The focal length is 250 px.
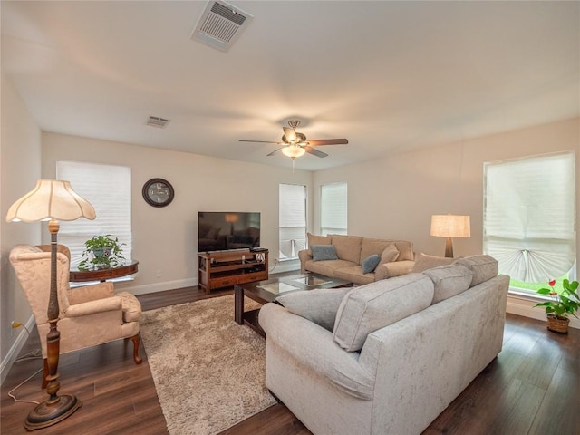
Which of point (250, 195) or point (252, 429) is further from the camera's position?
point (250, 195)

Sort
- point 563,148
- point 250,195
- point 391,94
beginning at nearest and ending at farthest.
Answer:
1. point 391,94
2. point 563,148
3. point 250,195

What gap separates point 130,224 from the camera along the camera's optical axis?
423cm

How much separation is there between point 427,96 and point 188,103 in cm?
254

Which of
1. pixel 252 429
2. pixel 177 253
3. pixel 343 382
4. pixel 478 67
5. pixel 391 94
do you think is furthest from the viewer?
pixel 177 253

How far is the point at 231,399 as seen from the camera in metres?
1.84

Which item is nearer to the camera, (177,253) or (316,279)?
(316,279)

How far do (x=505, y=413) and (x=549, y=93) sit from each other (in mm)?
2954

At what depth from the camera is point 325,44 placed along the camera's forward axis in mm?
1814

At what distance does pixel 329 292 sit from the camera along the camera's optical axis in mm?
1688

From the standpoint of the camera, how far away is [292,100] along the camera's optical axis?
104 inches

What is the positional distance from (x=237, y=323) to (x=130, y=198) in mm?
2899

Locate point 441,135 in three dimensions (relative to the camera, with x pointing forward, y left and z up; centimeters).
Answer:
(376, -230, 124)

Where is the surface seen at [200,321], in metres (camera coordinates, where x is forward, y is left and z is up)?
(3.17, 1.14, -1.33)

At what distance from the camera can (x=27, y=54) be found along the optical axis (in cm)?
192

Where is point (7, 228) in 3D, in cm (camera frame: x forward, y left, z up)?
(222, 253, -10)

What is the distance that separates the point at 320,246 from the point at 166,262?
2941mm

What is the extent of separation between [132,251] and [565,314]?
6206 millimetres

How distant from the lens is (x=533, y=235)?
11.1ft

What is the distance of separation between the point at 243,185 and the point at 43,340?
4020 millimetres

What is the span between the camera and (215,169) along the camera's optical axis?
5102 millimetres

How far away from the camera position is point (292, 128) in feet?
10.4

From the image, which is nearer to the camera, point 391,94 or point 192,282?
point 391,94
